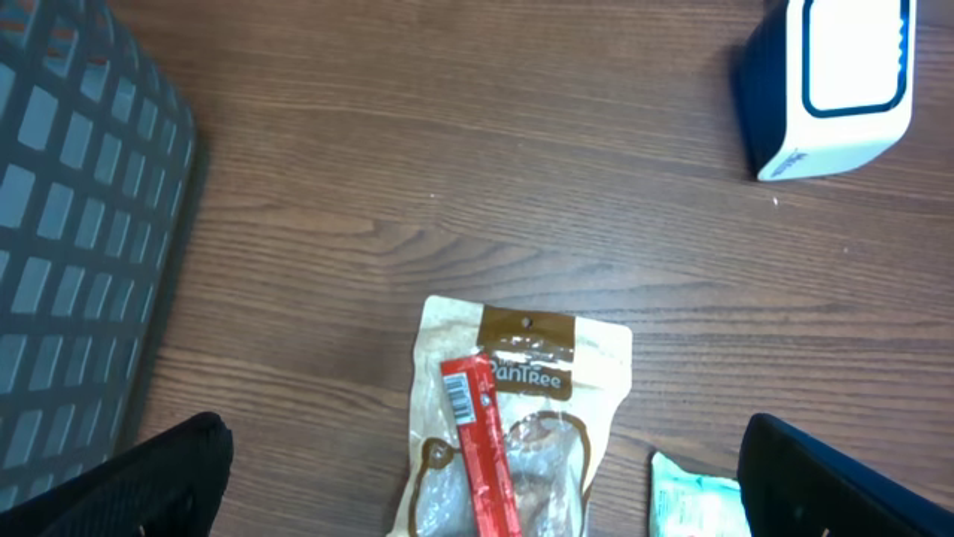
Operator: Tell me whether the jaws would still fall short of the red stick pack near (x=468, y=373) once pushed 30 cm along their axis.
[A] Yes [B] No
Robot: B
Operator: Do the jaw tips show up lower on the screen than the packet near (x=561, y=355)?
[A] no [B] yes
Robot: B
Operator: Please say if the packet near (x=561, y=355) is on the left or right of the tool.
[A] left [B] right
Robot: B
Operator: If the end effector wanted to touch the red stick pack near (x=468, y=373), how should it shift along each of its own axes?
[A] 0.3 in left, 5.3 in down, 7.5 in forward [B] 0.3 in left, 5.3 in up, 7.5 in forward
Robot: A
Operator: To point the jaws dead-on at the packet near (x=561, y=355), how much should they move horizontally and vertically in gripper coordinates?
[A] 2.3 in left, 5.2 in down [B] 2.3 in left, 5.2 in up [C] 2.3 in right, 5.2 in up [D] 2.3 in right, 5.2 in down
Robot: D
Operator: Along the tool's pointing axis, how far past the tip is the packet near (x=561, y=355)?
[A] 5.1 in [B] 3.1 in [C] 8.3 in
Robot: C
